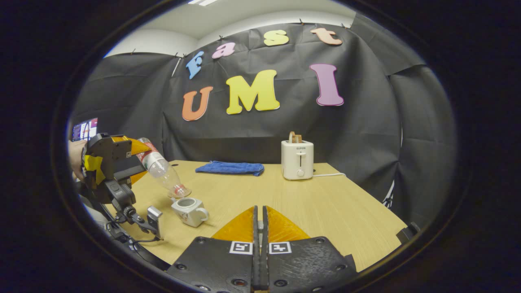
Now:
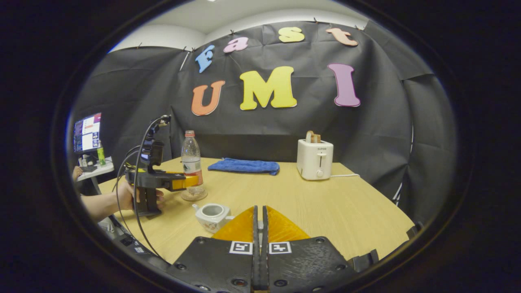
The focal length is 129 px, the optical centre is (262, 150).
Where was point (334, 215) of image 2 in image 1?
[310, 214]
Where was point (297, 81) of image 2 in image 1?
[280, 84]
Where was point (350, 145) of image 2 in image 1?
[335, 145]
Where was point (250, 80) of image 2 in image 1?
[236, 85]
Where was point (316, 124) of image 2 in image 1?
[299, 125]
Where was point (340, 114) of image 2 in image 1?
[323, 114]
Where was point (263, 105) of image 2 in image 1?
[248, 108]
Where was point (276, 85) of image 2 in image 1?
[260, 88]
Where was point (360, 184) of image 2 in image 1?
[344, 182]
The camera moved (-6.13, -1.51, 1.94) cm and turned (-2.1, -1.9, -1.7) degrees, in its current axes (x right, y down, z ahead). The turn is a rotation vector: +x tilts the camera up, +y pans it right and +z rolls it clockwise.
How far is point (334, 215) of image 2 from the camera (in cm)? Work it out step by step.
In image 1: (310, 214)
Lens distortion: too large to triangulate
Depth by eye: about 24.9 cm
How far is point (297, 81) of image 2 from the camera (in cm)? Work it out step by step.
In image 1: (280, 84)
Lens distortion: too large to triangulate
Depth by eye: about 64.2 cm
